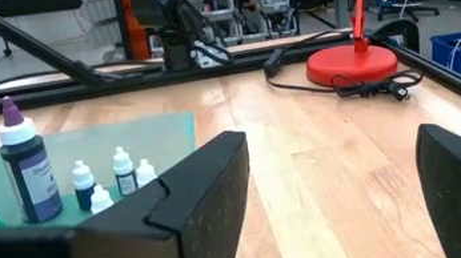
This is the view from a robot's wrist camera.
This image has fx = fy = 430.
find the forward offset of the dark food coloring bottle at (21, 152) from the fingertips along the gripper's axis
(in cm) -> 22.1
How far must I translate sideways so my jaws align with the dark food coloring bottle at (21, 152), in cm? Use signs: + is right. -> -24.2
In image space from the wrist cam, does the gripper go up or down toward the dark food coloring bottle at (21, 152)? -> down
